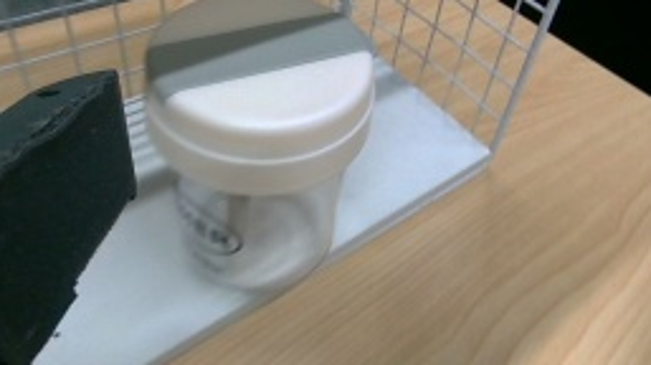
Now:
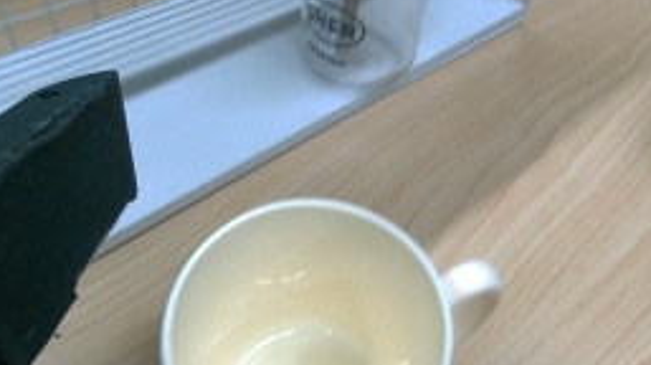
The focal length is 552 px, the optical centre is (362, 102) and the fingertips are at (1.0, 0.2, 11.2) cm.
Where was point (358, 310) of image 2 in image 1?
out of view
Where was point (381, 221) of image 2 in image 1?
out of view
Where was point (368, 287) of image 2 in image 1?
out of view
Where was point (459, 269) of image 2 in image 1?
out of view
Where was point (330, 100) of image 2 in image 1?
[211, 306]
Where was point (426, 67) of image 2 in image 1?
[354, 244]
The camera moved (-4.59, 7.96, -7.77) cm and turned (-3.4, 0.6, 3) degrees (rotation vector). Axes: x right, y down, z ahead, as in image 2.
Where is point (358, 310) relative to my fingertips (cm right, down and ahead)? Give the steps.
Same point in image 1: out of view, so can't triangulate
Depth by eye ~ 22.5 cm
Right of the camera = (x - centre x) * depth / focal length = (358 - 362) * 22.5 / 552 = -0.2 cm
Down from the camera = (y - centre y) * depth / focal length = (310 - 102) * 22.5 / 552 = 8.5 cm
From the fingertips = (right, down, depth) - fingertips = (-0.2, 8.5, 22.5) - (1.0, 0.2, 11.2) = (-1.2, 8.3, 11.3) cm
Would the fingertips close on that exact spot? no
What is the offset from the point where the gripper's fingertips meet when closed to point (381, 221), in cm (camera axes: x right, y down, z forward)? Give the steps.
Same point in image 1: out of view, so can't triangulate
Depth by eye ~ 17.8 cm
Right of the camera = (x - centre x) * depth / focal length = (381 - 362) * 17.8 / 552 = 0.6 cm
Down from the camera = (y - centre y) * depth / focal length = (221 - 102) * 17.8 / 552 = 3.8 cm
From the fingertips = (right, down, depth) - fingertips = (0.6, 3.8, 17.8) - (1.0, 0.2, 11.2) = (-0.4, 3.6, 6.6) cm
Would the fingertips close on that exact spot? no
